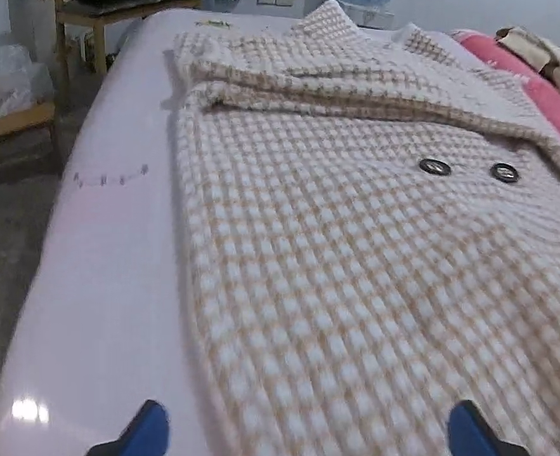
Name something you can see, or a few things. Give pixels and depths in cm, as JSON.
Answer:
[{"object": "houndstooth coat", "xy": [367, 272], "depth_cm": 19.8}]

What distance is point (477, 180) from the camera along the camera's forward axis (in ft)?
0.93

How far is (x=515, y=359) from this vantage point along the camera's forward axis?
0.518 ft

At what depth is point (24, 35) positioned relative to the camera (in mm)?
1300

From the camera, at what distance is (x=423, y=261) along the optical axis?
0.20 meters

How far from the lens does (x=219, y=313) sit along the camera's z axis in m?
0.17

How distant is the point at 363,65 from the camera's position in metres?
0.37

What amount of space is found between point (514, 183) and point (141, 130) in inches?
12.49

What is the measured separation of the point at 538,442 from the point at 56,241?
28.2 cm

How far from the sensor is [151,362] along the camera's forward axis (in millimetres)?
159

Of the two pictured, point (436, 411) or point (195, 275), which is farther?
point (195, 275)

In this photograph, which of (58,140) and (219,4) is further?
(219,4)

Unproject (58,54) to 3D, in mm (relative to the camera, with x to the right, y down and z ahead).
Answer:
(-786, -661, 1140)

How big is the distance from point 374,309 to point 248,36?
12.98 inches

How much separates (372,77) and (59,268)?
12.48 inches

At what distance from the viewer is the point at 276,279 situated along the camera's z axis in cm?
19.0

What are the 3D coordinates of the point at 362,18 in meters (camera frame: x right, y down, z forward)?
(0.353, -0.973, 1.565)

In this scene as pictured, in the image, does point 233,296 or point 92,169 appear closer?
point 233,296
